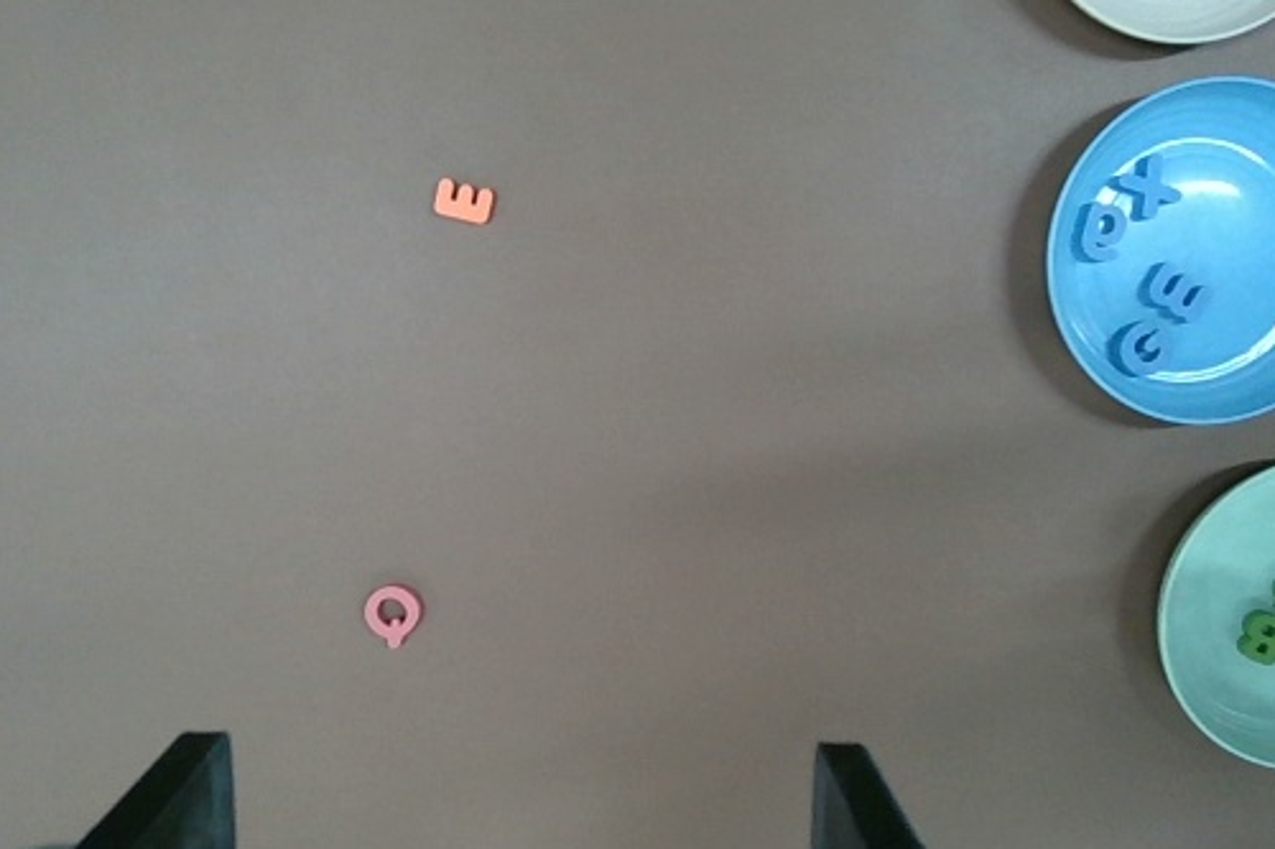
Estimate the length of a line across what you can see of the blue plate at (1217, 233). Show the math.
True size ≈ 19.6 cm
Edges: (1216, 80), (1216, 421)
Apparent size = 421 − 80 = 341 px
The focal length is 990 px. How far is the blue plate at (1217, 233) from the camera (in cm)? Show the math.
Depth = focal length × true size ÷ apparent size = 990 × 19.6 ÷ 341 = 56.9 cm
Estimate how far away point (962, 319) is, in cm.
59.2
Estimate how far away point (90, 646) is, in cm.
60.6
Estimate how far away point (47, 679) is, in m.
0.608
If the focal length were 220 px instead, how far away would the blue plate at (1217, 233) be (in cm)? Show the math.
Depth = focal length × true size ÷ apparent size = 220 × 19.6 ÷ 341 = 12.6 cm
